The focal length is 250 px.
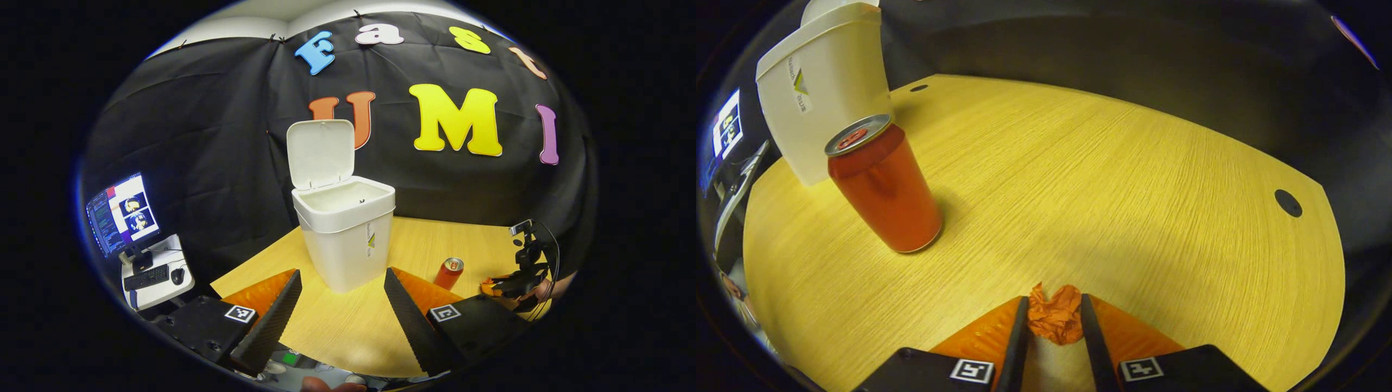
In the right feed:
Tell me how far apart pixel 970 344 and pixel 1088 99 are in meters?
0.412

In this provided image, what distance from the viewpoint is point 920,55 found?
452 millimetres

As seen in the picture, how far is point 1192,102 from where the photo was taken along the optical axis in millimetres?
302

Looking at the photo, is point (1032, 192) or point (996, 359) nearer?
point (996, 359)

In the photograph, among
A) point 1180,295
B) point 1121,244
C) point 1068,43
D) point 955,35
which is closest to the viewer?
point 1180,295

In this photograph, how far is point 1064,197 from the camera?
20.8 cm

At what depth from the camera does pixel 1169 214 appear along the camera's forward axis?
0.617ft

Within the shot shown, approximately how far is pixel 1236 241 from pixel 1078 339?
0.548 feet

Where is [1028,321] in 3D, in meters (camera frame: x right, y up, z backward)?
(-0.010, -0.079, -0.117)

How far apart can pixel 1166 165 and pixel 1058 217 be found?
14.5cm

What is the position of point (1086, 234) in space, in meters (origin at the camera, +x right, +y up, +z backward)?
(0.032, -0.034, -0.178)

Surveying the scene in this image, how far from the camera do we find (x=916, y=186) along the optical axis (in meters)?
0.149

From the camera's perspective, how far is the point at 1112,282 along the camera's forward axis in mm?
148

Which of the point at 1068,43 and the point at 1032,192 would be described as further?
the point at 1068,43

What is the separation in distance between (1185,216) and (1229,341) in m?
0.129

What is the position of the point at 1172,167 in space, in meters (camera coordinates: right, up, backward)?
(0.141, 0.036, -0.235)

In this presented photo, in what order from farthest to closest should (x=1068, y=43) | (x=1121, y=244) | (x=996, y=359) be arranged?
(x=1068, y=43), (x=1121, y=244), (x=996, y=359)

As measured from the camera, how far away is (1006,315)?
0.114m

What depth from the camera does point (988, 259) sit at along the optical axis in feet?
0.546

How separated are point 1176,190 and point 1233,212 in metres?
0.070

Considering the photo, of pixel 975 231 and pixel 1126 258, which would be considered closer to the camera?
pixel 1126 258

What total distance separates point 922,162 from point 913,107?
257 mm

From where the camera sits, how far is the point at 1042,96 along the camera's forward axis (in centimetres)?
39.5
